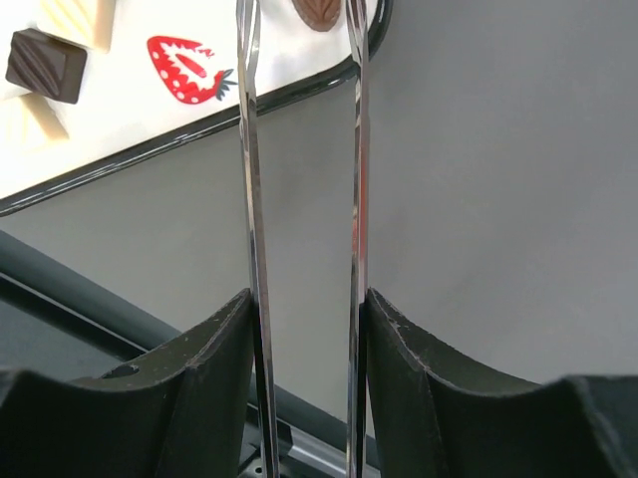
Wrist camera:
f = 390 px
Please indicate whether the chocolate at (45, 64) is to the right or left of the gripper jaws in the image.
left

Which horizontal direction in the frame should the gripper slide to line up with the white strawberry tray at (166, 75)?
left

